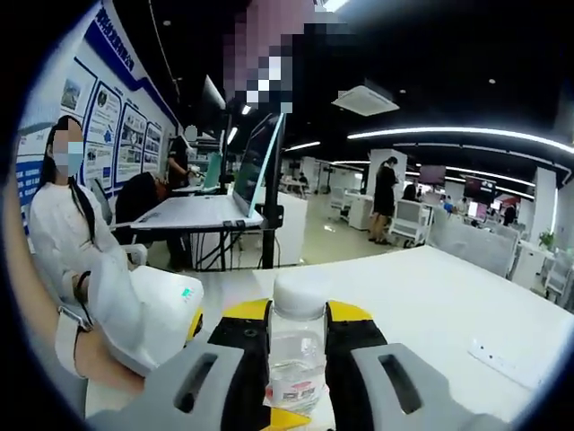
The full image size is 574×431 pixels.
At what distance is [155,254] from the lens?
159.9 centimetres

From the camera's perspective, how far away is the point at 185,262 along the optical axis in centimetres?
153.1

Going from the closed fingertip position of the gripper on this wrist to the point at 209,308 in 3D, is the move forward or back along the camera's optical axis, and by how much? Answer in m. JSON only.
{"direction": "forward", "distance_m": 0.160}

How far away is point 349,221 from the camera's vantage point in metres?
4.198

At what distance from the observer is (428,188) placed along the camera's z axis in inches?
115.77

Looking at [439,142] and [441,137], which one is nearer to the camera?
[441,137]

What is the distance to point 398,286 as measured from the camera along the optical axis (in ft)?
1.396

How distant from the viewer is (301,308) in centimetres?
10.2

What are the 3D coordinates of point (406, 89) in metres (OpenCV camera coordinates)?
(1.730, -2.022, 2.074)

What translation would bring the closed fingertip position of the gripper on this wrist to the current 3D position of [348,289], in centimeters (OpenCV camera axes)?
(11.1, 11.1, 28.3)

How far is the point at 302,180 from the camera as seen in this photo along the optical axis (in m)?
5.055

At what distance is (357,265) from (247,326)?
524 millimetres

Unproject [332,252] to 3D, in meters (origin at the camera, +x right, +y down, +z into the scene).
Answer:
(0.516, 0.491, 2.652)

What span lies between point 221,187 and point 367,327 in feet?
4.474

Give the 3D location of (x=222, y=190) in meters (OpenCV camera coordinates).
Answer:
(-0.526, -0.198, 1.279)

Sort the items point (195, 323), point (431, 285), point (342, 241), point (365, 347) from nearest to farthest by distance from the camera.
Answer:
1. point (365, 347)
2. point (195, 323)
3. point (431, 285)
4. point (342, 241)

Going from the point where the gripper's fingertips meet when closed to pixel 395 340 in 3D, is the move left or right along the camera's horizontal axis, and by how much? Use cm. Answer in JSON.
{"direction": "right", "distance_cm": 15.9}

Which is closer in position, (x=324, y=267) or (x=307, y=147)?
(x=324, y=267)

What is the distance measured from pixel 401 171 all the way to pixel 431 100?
2935 millimetres

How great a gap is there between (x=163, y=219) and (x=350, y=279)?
0.456m

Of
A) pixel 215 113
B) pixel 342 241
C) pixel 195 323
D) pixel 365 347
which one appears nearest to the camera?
pixel 365 347

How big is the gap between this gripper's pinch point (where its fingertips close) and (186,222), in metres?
0.282

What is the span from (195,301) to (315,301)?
7.4 cm

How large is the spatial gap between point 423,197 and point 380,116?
1951mm

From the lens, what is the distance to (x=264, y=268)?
1.826ft

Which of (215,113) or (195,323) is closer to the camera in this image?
(195,323)

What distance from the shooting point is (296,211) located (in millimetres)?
1987
